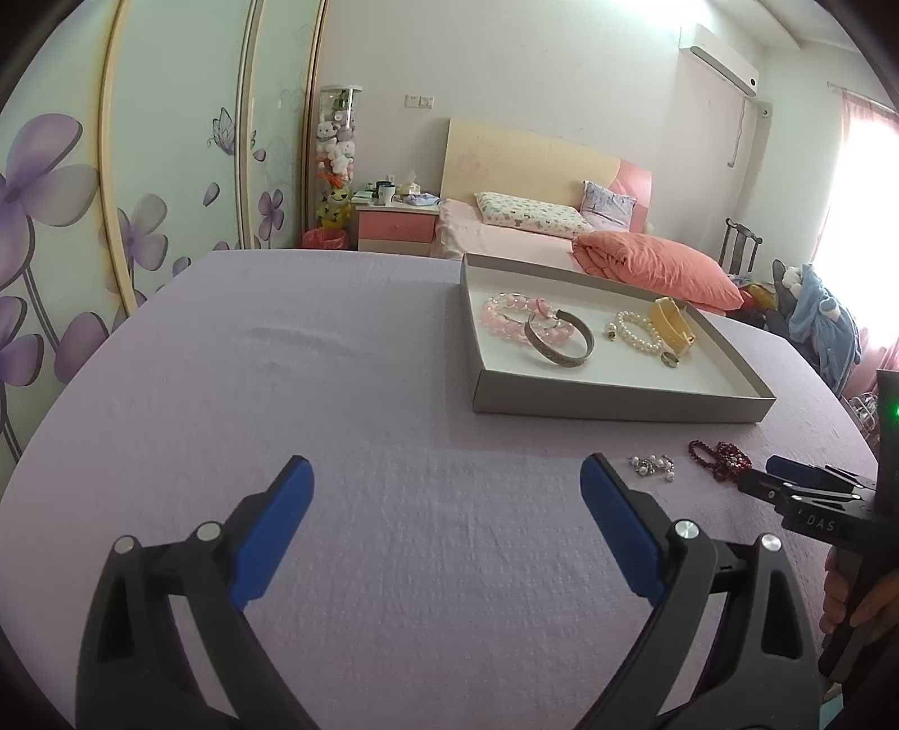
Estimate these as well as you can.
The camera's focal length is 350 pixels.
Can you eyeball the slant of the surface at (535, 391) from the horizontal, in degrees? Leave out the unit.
88
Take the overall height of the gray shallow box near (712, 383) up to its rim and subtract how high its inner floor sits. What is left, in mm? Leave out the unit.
33
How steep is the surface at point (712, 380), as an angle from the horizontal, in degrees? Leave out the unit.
2
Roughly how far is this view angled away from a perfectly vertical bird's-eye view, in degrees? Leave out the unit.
53
